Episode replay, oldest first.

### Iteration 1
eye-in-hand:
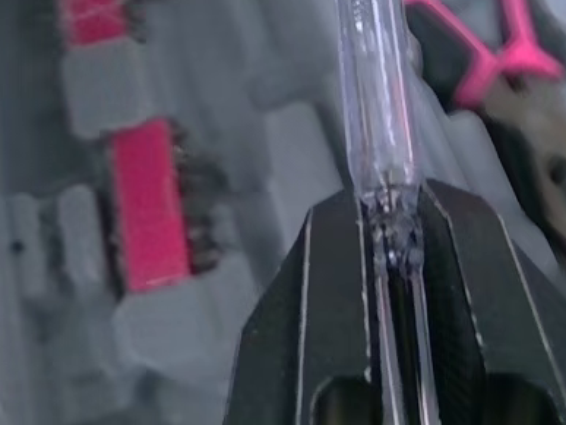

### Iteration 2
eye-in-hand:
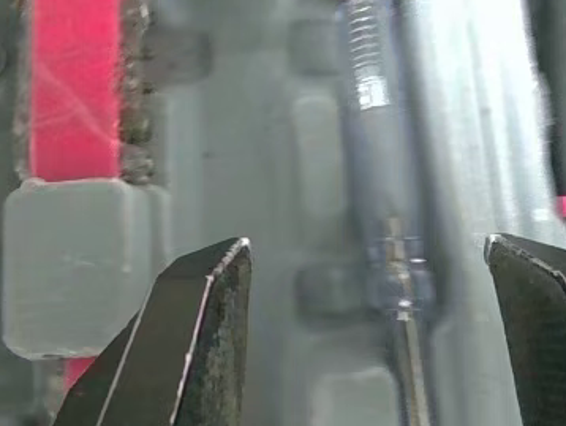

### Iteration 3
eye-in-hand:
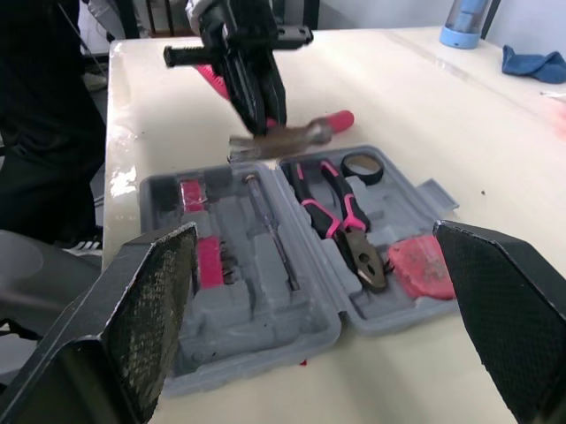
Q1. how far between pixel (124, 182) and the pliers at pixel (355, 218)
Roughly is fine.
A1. 23 cm.

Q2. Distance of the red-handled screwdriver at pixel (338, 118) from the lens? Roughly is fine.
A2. 42 cm.

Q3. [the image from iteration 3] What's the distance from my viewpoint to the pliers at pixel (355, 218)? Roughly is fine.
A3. 29 cm.

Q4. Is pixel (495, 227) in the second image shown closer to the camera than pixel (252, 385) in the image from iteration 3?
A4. Yes.

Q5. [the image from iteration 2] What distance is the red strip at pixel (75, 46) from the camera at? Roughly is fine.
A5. 13 cm.

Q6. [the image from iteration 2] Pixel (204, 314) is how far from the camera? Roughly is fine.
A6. 7 cm.

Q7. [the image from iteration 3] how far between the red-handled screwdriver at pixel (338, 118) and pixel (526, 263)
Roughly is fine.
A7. 37 cm.

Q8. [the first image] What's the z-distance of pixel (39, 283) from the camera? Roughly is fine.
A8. 17 cm.

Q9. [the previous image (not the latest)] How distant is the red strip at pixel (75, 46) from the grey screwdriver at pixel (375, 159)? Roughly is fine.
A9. 6 cm.

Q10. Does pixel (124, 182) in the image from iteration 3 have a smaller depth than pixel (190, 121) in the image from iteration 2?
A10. No.

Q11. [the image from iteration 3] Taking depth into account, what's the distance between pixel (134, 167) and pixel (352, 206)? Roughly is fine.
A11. 23 cm.

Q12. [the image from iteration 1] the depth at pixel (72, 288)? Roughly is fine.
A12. 17 cm.

